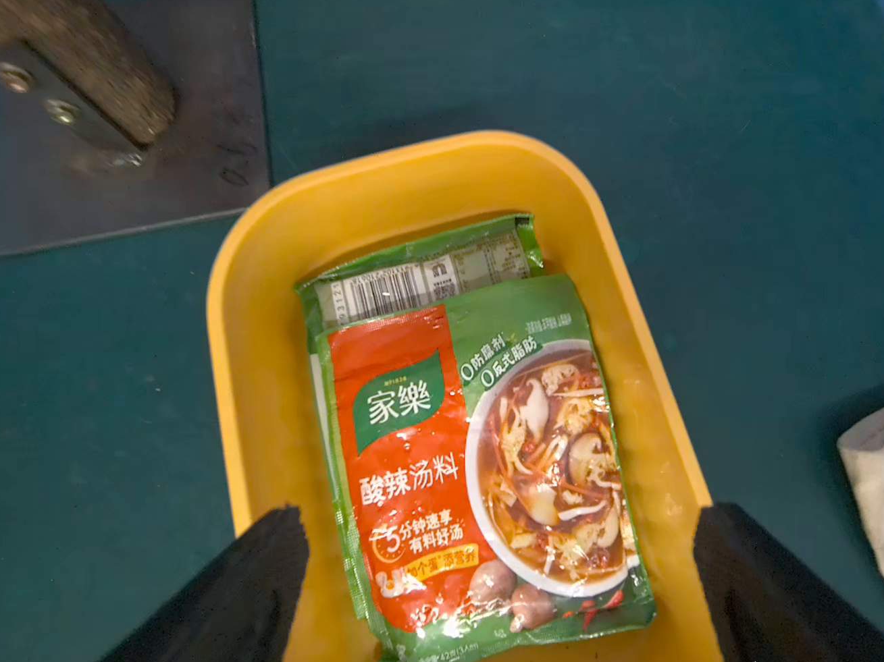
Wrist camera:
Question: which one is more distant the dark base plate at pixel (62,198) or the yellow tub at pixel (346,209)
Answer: Between the yellow tub at pixel (346,209) and the dark base plate at pixel (62,198), the one that lies farther from the camera is the dark base plate.

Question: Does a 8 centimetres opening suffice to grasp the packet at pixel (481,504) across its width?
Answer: Nope.

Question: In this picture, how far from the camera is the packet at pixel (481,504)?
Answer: The packet at pixel (481,504) appears at a camera distance of 19.1 centimetres.

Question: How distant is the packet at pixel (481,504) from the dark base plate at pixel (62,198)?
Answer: Going straight from the dark base plate at pixel (62,198) to the packet at pixel (481,504) covers 26.9 centimetres.

